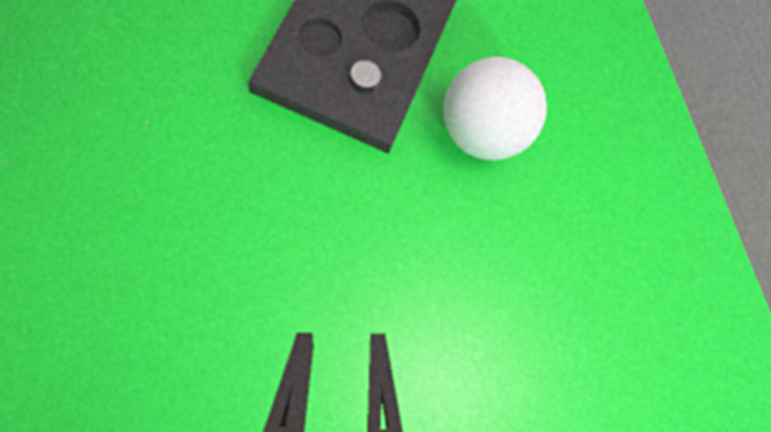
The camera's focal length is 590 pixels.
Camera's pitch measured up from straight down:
21 deg
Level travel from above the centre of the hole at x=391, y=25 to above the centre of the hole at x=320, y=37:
4 cm
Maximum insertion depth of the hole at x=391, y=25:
1 cm
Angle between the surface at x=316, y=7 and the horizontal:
0 deg
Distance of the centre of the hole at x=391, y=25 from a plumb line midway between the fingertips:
21 cm
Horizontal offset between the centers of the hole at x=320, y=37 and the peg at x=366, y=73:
4 cm
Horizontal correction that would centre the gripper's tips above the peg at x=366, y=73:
17 cm
